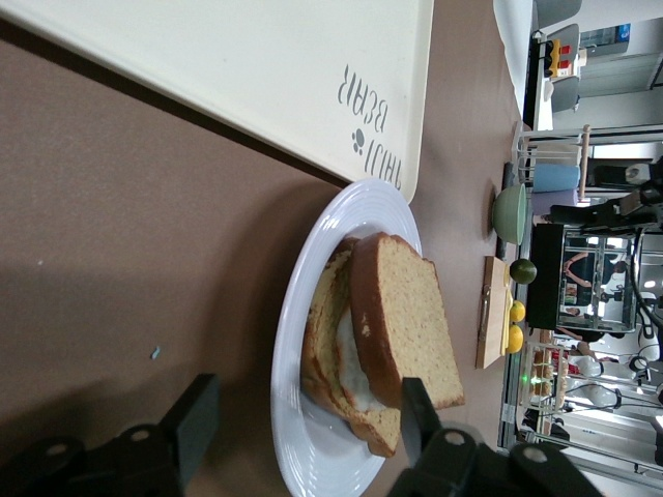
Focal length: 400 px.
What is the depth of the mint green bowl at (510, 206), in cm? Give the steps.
Real span ≈ 11.3 cm
Opposite edges: (509, 187), (509, 241)
Span in pixels = 241 - 187 = 54 px
Depth = focal length · real span / span in pixels = 400 · 11.3 / 54 = 83.7 cm
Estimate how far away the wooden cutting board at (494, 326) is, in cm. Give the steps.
Real span ≈ 23.2 cm
Opposite edges: (491, 363), (500, 260)
Span in pixels = √((500 - 491)² + (363 - 260)²) = 103 px
Depth = focal length · real span / span in pixels = 400 · 23.2 / 103 = 90.1 cm
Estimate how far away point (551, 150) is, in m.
1.065
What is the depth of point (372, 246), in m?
0.232
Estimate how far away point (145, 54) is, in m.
0.152
